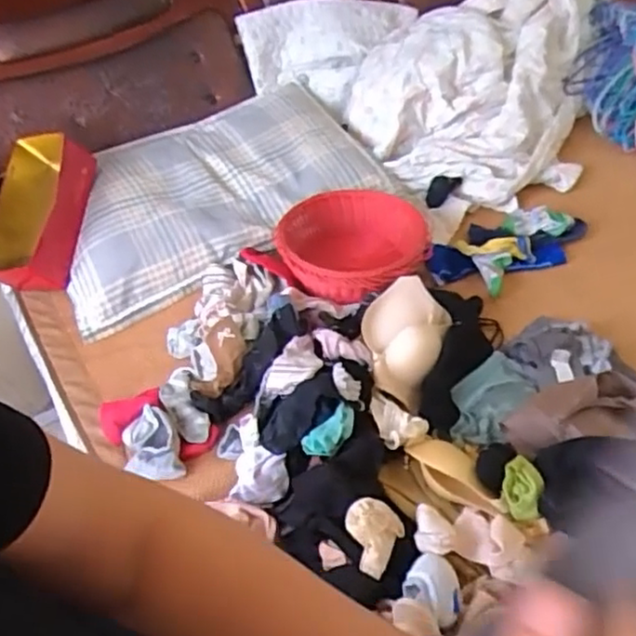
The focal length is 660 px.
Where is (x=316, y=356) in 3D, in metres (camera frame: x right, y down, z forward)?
(-0.002, 0.062, 1.050)

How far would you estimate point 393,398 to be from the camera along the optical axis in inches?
39.72

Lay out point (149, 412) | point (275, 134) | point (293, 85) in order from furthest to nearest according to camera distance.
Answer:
point (293, 85) > point (275, 134) > point (149, 412)

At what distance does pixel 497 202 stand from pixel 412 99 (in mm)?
283

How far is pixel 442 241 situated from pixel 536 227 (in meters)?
0.18

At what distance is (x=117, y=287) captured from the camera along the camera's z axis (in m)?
1.18

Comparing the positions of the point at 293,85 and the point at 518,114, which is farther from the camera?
the point at 293,85

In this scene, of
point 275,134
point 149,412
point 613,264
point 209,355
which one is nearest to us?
point 149,412

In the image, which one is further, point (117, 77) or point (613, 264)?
point (117, 77)

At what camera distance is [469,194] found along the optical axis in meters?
1.34

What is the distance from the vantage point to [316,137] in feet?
4.53

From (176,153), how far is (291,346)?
555 millimetres

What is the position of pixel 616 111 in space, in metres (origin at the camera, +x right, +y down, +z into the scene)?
(0.649, -0.451, 1.429)

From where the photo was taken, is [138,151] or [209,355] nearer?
[209,355]

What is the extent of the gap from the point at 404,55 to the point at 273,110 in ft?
1.00

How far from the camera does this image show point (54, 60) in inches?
54.56

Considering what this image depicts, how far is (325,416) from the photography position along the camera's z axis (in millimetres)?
936

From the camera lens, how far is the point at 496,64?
1392mm

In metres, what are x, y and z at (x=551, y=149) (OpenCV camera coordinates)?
(0.492, -0.355, 1.381)

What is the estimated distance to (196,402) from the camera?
103.8 cm

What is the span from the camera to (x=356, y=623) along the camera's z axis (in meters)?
0.38

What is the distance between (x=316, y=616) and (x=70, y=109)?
1.31m

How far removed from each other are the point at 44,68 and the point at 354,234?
0.74 meters
